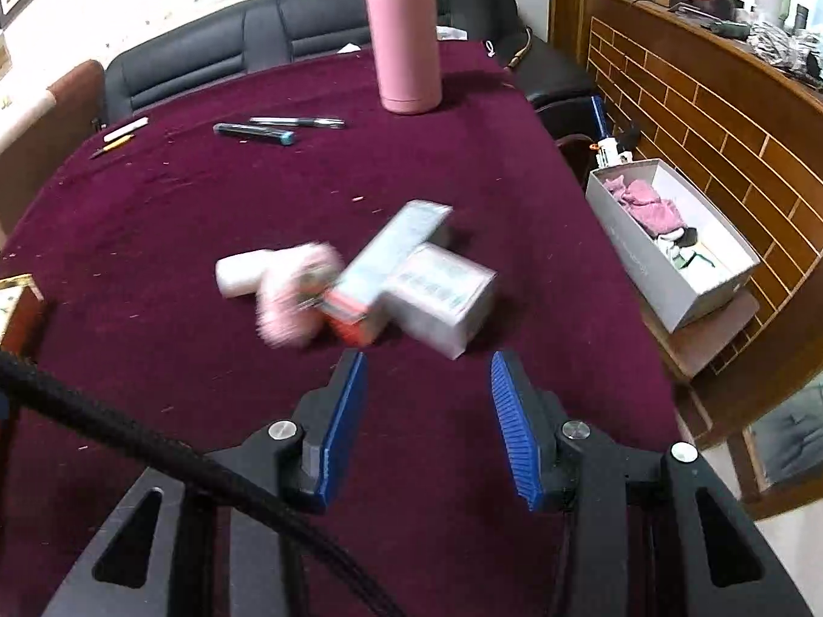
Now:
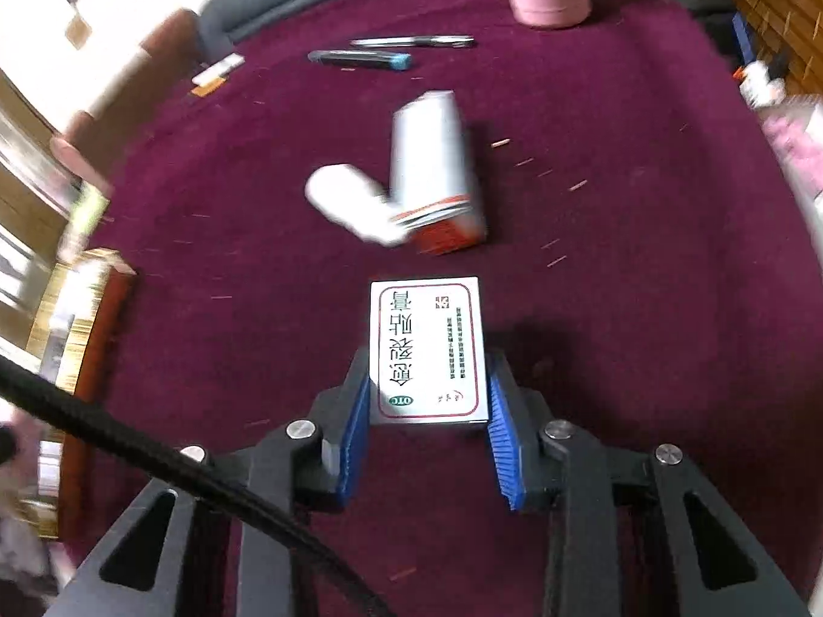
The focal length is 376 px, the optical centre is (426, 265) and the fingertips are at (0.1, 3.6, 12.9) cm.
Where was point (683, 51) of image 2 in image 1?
[514, 133]
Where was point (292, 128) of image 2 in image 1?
[195, 187]
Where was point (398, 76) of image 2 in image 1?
[284, 149]
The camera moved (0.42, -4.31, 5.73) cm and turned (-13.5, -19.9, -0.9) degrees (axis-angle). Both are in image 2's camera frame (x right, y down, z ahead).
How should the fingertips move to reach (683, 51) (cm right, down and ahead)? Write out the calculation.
Match in image 1: (514, 133)
Lens distortion: too large to triangulate
Estimated depth ≈ 18.7 cm
Right of the camera ≈ 18.2 cm
Down from the camera ≈ -15.2 cm
Offset = (right, down, depth) - fingertips = (18.2, -15.2, 18.7) - (0.1, 3.6, 12.9) = (18.1, -18.8, 5.8) cm
Between the fingers? no
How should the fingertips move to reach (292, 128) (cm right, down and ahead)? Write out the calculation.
Match in image 1: (195, 187)
Lens distortion: too large to triangulate
Estimated depth ≈ 30.1 cm
Right of the camera ≈ -11.8 cm
Down from the camera ≈ -12.1 cm
Offset = (right, down, depth) - fingertips = (-11.8, -12.1, 30.1) - (0.1, 3.6, 12.9) = (-11.9, -15.7, 17.2) cm
Between the fingers? no
